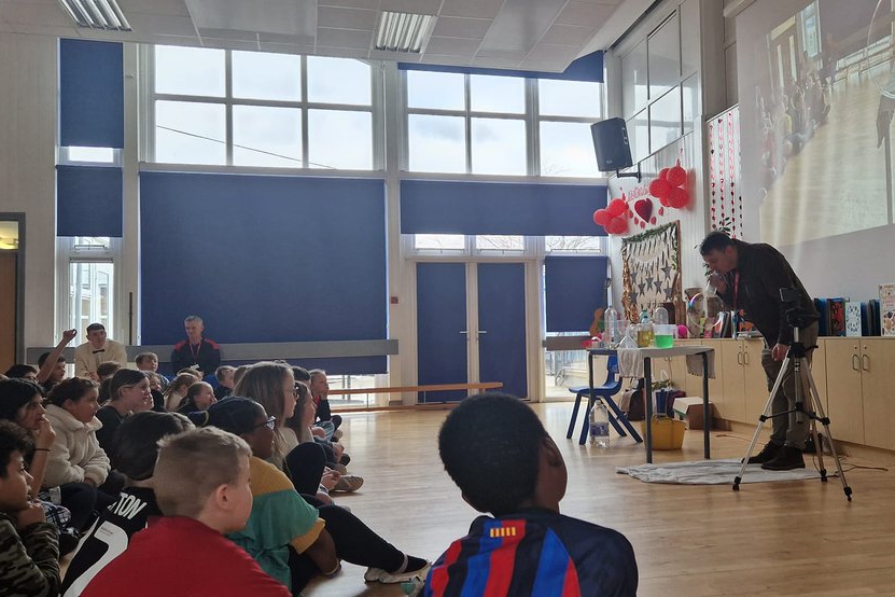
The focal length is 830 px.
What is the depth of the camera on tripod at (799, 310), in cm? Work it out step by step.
Edges: (799, 290), (799, 328)
Actual size ≈ 21.2 cm
Apparent size = 328 - 290 = 38 px
Depth = focal length × actual size / apparent size = 830 × 21.2 / 38 = 463.1 cm
